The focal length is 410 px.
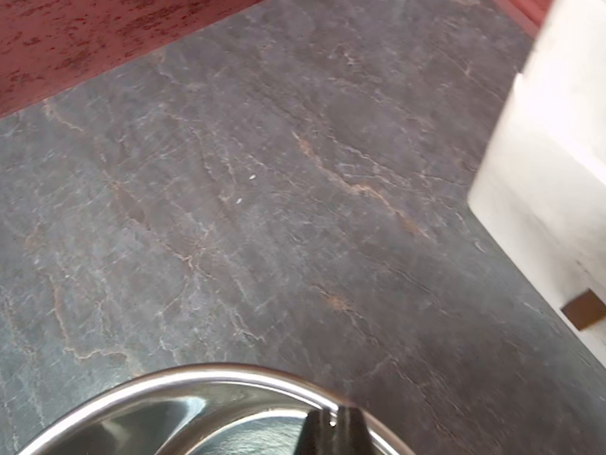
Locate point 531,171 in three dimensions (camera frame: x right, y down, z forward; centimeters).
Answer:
(16.3, -3.7, 27.5)

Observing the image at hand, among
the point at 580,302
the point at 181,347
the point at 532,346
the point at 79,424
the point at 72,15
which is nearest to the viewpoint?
the point at 79,424

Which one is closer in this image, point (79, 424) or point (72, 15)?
point (79, 424)

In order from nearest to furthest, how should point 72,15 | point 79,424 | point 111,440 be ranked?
point 79,424, point 111,440, point 72,15

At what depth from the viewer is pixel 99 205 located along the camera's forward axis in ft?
1.47

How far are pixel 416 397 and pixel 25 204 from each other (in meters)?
0.44

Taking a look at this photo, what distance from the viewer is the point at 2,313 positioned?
1.367ft

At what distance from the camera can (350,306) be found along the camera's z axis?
0.37m

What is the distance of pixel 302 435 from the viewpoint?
0.09 m

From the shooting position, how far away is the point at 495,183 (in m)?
0.32

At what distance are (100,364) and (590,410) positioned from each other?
0.41m

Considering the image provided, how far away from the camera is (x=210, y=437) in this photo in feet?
1.13

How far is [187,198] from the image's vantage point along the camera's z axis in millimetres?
438

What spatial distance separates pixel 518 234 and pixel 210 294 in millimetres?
280

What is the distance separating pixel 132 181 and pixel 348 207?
0.782ft

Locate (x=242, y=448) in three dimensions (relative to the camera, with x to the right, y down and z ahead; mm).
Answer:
(-47, 162, 338)

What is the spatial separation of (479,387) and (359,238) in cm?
15.6

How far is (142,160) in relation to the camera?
0.46 m

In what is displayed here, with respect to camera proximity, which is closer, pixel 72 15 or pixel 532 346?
pixel 532 346

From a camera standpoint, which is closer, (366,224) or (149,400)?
(149,400)

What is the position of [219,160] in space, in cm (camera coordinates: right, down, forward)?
(-9.0, -7.1, 45.1)

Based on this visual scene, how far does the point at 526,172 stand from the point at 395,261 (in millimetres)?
139

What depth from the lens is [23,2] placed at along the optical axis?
0.48m
